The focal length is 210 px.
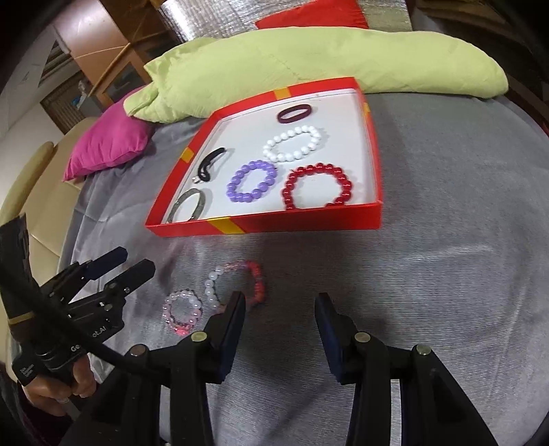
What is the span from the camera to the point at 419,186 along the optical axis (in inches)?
5.91

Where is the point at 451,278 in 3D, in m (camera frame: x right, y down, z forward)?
(0.119, 0.025, 0.107)

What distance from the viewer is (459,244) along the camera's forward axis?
11.5 cm

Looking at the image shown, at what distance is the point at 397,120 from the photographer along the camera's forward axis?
20.4cm

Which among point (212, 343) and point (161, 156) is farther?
point (161, 156)

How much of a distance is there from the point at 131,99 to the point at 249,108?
367 mm

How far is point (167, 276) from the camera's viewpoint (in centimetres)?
20.7

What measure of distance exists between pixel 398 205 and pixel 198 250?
193 millimetres

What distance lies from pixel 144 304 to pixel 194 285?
0.08m

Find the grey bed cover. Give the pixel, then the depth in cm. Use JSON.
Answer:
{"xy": [446, 274], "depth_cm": 11.0}

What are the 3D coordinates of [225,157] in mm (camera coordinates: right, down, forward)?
(-73, -119, 274)

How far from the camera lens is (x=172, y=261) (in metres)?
0.21

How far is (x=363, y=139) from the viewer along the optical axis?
19.3 cm

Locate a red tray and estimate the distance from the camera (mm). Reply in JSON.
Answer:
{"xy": [308, 219], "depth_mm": 153}

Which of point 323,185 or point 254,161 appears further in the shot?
point 254,161

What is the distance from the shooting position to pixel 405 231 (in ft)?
0.45

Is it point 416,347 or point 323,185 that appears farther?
point 323,185

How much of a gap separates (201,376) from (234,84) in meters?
0.41

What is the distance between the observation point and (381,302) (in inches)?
4.79
